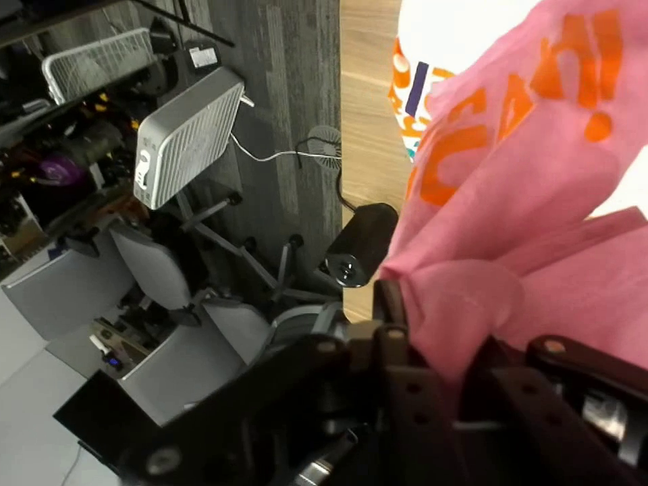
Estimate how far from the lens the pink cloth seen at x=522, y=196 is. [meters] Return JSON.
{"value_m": 0.16}

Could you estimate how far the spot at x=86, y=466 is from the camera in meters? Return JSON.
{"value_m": 3.07}

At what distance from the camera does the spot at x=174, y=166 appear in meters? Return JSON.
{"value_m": 2.03}

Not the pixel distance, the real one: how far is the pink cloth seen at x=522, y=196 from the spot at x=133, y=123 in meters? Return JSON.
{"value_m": 2.71}

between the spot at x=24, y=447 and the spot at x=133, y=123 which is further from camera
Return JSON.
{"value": "spot at x=24, y=447"}

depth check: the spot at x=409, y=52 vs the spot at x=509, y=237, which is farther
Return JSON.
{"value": "spot at x=409, y=52"}

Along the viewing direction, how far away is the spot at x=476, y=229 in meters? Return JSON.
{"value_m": 0.16}

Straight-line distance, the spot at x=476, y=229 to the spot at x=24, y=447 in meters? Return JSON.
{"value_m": 3.80}

